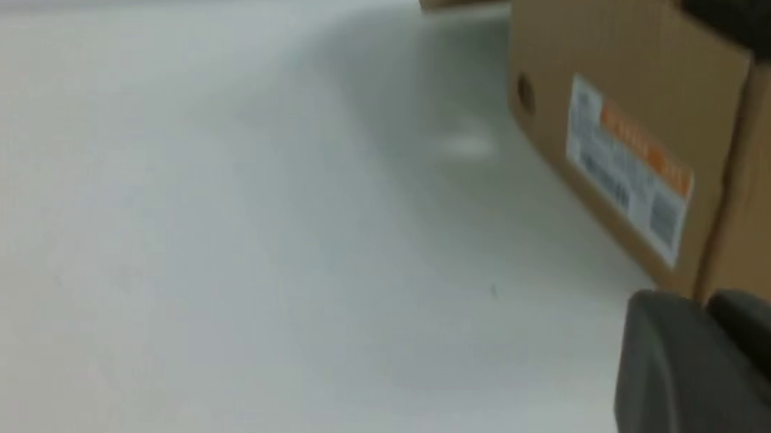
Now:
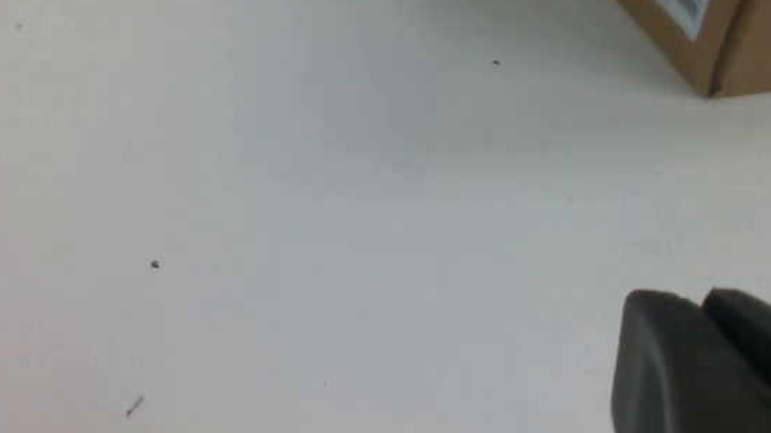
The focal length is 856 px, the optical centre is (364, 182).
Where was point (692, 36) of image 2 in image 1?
[670, 263]
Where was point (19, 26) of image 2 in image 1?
[65, 281]
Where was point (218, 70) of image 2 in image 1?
[245, 313]
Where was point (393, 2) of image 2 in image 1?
[400, 237]
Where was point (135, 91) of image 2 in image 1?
[170, 339]
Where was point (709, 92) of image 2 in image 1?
hidden
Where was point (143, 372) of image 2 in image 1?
out of view
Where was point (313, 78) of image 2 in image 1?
[331, 317]
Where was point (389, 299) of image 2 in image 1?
out of view
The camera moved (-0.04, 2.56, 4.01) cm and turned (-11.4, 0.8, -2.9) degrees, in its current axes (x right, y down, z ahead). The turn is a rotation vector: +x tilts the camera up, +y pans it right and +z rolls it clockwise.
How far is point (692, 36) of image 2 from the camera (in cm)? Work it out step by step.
Same point in image 1: (670, 263)
Lens distortion: small
With the camera's turn undone = (670, 263) rotated by (11.4, -0.8, 2.9) degrees = (656, 107)
Disparity in y = 107 - 36 = 71 px
Pixels from centre = 107 - 182 = -75 px
Depth = (focal length · move down - pixels from centre · move ahead) / disparity = (856 · 2.56 - (-75) · 4.01) / 71 = (2191.36 - (-300.75)) / 71 = 2492.11 / 71 = 35.1 cm
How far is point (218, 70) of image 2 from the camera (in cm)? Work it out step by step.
Same point in image 1: (245, 313)
Lens distortion: small
With the camera's turn undone = (245, 313) rotated by (11.4, -0.8, 2.9) degrees = (232, 135)
Disparity in y = 135 - 70 = 65 px
Pixels from centre = 135 - 182 = -47 px
Depth = (focal length · move down - pixels from centre · move ahead) / disparity = (856 · 2.56 - (-47) · 4.01) / 65 = (2191.36 - (-188.47)) / 65 = 2379.83 / 65 = 36.6 cm
